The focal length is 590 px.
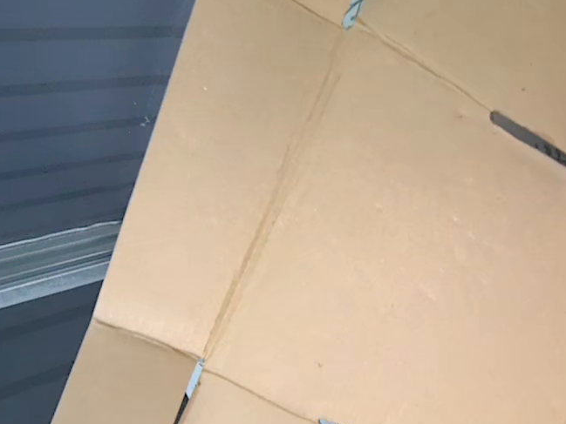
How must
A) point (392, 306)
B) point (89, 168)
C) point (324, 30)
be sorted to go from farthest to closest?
point (89, 168) > point (392, 306) > point (324, 30)

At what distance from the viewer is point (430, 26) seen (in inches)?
8.25

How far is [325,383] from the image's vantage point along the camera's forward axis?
0.255m

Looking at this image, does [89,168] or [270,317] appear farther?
[89,168]

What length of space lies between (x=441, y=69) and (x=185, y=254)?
119 mm

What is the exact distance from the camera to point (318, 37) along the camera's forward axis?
0.704ft

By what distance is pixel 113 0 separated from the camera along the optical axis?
0.454 metres

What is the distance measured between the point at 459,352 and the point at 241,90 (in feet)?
0.434

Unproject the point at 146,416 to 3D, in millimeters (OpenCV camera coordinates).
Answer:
(-55, 82, 260)

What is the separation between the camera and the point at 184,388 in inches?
10.27

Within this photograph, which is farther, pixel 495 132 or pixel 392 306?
pixel 392 306

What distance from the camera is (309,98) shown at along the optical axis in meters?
0.221

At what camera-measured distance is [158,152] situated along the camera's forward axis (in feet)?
0.760

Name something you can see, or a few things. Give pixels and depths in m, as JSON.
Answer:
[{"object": "cardboard", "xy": [461, 265], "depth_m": 0.231}]

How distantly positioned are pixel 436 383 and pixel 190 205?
0.124 m

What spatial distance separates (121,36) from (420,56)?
1.059ft

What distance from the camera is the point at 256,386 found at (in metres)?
0.259

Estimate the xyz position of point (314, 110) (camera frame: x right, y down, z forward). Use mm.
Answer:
(14, -34, 223)
